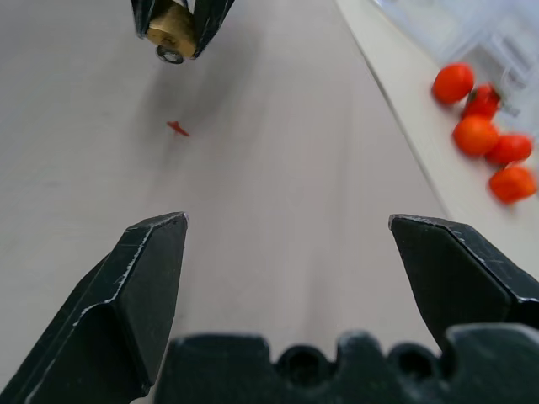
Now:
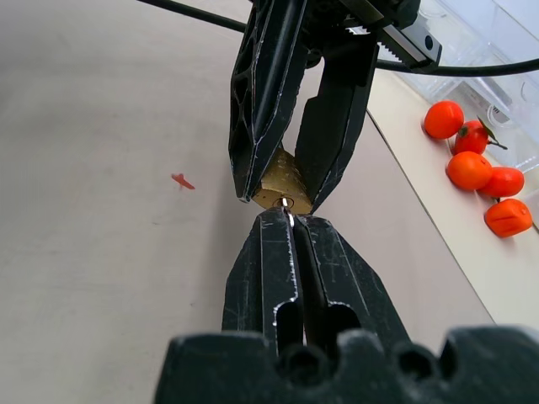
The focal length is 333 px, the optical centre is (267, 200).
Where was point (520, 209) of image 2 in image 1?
[525, 177]
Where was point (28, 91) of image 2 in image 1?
[28, 35]
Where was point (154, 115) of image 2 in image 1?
[152, 64]
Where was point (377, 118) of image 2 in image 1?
[382, 76]
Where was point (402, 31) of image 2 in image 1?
out of view
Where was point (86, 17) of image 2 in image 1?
out of view
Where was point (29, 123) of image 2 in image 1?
[30, 65]
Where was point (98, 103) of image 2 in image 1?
[97, 50]
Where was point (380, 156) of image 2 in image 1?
[382, 117]
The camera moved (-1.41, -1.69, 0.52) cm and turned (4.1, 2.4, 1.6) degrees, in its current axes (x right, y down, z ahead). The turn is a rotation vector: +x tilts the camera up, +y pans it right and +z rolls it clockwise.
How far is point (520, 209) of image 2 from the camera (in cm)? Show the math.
In image 1: (525, 177)
Lens distortion: small
With the camera's turn undone = (525, 177) rotated by (-4.1, -2.4, -1.6) degrees = (502, 194)
Parallax in x = 502 - 520 = -18 px
Pixels from centre = 502 - 267 = 235 px
Depth = (focal length × move right - pixels from centre × move ahead) / parallax = (333 × (-1.41) - 235 × 0.52) / (-18) = (-469.53 - 122.2) / (-18) = -591.73 / (-18) = 32.9 cm
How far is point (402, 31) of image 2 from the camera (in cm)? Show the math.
In image 1: out of view, so can't triangulate
Estimated depth ≈ 12.7 cm
